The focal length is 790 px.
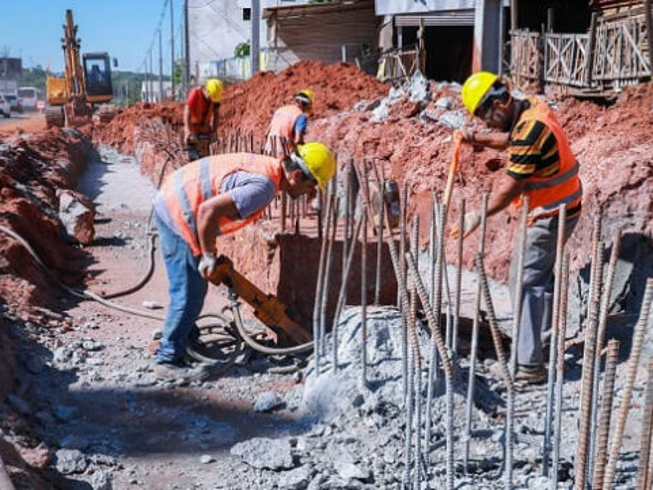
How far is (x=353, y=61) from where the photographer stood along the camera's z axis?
2637 cm

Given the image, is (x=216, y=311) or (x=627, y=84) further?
(x=627, y=84)

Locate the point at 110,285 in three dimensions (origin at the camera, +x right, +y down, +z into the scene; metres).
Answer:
(-1.83, 0.35, 6.72)

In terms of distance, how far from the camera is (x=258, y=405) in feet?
14.0

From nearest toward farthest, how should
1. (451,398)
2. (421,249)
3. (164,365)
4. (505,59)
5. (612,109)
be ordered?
(451,398) < (164,365) < (421,249) < (612,109) < (505,59)

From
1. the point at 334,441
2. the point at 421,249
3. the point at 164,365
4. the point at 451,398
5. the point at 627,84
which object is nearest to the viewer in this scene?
the point at 451,398

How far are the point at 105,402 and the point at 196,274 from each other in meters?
0.86

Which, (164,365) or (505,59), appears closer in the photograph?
(164,365)

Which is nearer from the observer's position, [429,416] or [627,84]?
[429,416]

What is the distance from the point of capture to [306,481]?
3.35 m

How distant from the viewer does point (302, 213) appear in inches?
248

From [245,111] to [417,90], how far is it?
6345 mm

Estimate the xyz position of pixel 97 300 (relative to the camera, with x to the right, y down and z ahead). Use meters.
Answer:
(-1.73, 0.42, 5.97)

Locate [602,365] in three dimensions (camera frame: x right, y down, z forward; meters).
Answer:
(1.61, 0.71, 4.58)

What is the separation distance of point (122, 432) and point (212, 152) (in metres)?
6.38

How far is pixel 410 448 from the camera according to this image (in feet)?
10.4

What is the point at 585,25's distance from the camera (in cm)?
2088

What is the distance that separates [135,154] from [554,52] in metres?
9.11

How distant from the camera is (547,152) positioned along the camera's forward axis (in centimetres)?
421

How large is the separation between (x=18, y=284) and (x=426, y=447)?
3.83m

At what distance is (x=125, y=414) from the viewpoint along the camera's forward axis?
4198 millimetres

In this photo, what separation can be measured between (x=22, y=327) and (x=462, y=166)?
15.6 feet

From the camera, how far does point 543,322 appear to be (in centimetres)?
458
